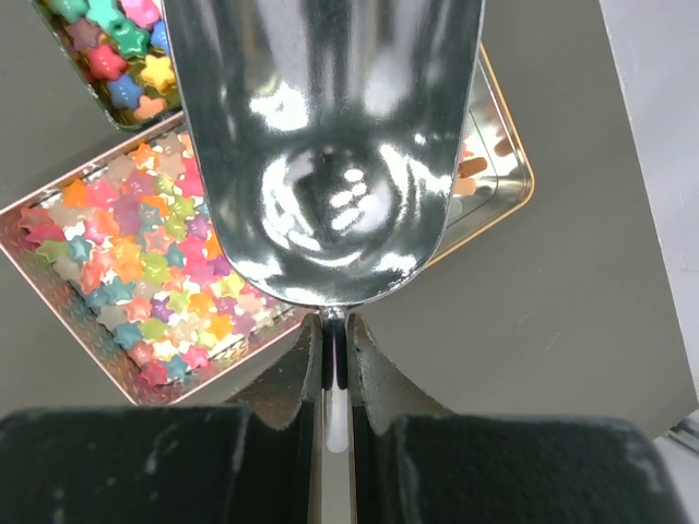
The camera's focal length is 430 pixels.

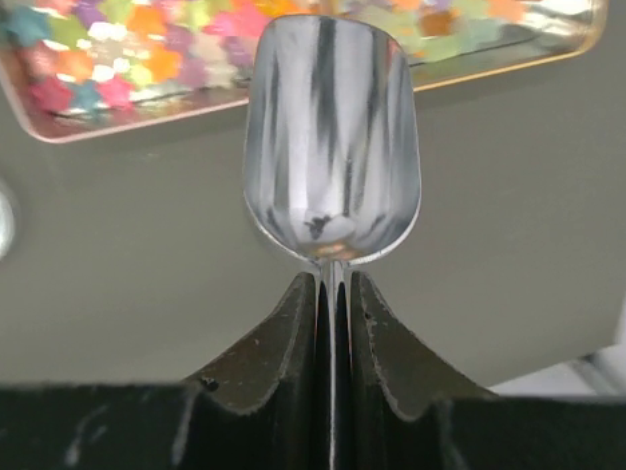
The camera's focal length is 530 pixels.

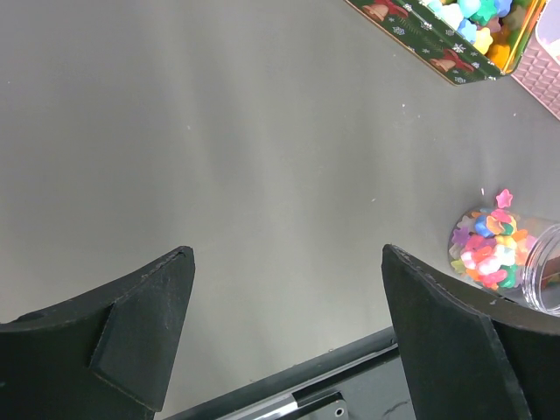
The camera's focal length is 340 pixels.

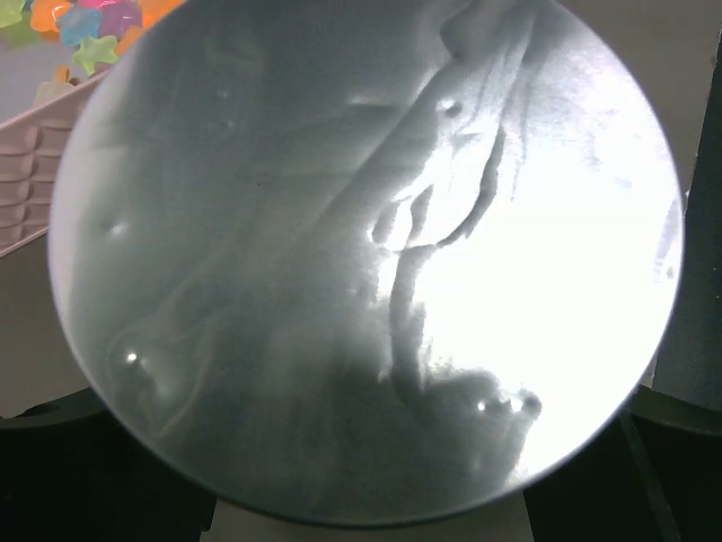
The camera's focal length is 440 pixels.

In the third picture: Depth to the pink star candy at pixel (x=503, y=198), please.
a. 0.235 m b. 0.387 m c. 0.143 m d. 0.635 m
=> b
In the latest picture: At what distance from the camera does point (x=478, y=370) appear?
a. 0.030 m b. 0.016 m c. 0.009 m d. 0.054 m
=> d
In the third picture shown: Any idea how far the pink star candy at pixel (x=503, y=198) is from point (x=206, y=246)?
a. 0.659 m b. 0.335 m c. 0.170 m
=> b
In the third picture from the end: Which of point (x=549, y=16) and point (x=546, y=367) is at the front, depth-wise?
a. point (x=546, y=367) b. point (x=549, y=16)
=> b
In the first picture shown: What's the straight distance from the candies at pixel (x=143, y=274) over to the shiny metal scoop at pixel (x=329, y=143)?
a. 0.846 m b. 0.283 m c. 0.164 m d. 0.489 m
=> b
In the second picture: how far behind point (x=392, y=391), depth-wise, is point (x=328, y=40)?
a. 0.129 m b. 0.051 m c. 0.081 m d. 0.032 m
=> c
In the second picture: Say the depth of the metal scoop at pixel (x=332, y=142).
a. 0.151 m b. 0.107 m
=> a
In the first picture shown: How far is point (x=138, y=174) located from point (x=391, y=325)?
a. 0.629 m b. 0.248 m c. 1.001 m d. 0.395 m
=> b
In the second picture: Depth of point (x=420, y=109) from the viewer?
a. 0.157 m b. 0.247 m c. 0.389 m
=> c
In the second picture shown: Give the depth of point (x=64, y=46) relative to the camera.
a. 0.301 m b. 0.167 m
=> a
